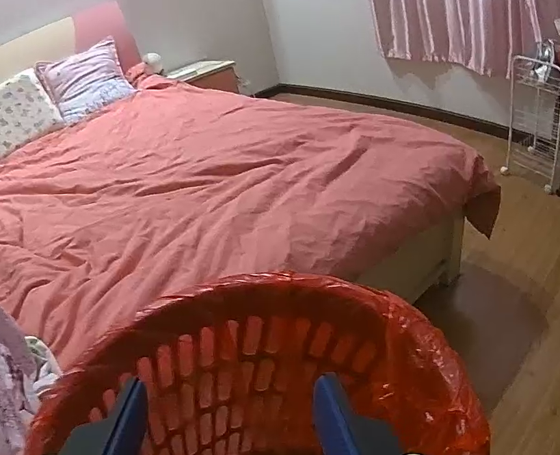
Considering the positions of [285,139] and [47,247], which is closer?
[47,247]

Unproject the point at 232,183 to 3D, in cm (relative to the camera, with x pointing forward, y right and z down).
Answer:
(99.4, -11.2, -10.6)

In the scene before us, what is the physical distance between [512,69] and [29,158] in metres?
2.21

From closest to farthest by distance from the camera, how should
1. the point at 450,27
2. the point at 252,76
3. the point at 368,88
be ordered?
the point at 450,27 → the point at 368,88 → the point at 252,76

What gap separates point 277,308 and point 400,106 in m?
2.42

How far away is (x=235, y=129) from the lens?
4.271 ft

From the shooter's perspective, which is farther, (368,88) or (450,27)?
(368,88)

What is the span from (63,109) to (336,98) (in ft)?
5.74

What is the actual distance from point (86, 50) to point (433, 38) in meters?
1.84

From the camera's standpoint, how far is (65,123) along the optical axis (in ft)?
5.98

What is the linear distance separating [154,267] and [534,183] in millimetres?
1659

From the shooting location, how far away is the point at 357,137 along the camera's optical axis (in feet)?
3.47

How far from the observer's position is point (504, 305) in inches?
44.36

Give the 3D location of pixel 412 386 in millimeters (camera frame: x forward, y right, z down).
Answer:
(227, 80, 91)

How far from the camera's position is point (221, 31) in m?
2.63

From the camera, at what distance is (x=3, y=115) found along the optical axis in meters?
1.66

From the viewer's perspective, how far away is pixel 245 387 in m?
0.35

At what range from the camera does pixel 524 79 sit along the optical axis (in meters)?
1.54

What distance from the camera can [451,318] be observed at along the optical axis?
1.12 metres

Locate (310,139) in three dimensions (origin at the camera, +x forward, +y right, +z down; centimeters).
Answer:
(112.4, 8.5, -23.9)

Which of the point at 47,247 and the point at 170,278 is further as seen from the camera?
the point at 47,247

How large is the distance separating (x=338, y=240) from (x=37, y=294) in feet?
1.93

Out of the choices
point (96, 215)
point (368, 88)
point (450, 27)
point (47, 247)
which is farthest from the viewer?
point (368, 88)
